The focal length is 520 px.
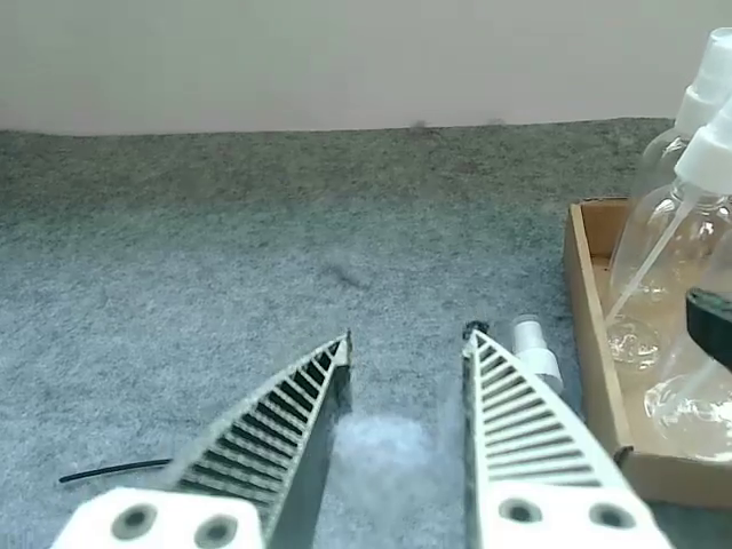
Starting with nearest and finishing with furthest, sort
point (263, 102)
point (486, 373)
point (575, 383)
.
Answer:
point (486, 373) < point (575, 383) < point (263, 102)

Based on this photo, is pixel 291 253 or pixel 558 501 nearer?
pixel 558 501

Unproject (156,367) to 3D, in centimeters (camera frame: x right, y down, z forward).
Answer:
(-11.8, 5.3, 29.3)

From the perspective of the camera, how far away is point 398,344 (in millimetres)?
286

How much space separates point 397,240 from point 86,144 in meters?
0.333

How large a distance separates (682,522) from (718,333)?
0.110 m

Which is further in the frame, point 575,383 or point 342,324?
point 342,324

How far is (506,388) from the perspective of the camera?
0.109 meters

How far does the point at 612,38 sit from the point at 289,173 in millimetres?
263

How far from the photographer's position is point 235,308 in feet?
1.047

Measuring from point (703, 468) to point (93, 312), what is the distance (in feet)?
1.087

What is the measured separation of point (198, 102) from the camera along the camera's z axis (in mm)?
464

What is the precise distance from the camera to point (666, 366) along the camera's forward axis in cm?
25.3

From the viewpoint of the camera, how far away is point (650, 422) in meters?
0.237

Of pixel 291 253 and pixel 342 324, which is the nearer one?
pixel 342 324

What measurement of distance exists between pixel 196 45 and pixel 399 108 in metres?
0.176

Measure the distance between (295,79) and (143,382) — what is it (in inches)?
10.93

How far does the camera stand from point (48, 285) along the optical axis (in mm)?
353

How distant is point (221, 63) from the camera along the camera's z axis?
1.430ft

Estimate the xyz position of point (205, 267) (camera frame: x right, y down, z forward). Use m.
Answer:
(-0.108, -0.005, 0.350)

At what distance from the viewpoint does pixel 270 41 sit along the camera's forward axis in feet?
1.370

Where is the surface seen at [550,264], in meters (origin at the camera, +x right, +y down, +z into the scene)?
(0.113, -0.006, 0.317)

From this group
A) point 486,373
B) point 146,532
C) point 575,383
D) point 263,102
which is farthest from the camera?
point 263,102
